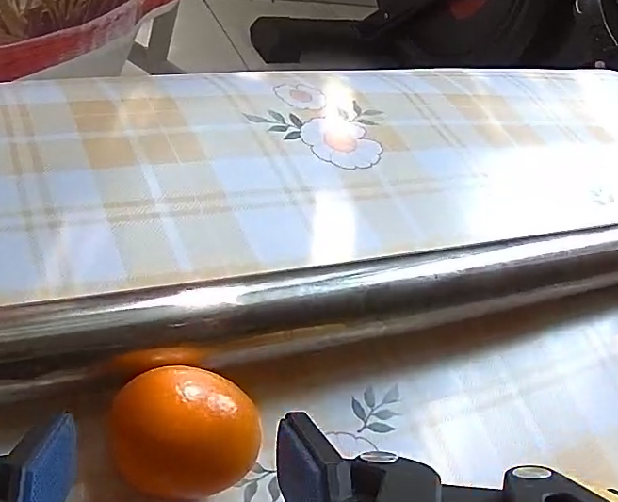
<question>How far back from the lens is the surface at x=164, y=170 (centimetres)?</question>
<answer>about 28 centimetres</answer>
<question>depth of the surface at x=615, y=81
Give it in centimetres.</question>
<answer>about 52 centimetres</answer>
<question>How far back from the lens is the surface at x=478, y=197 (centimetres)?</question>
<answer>about 33 centimetres</answer>
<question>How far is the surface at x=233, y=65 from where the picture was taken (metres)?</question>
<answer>about 1.24 metres</answer>
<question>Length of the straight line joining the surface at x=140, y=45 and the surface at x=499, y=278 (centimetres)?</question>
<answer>about 80 centimetres</answer>
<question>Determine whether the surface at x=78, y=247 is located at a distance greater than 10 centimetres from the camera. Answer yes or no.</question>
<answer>yes</answer>
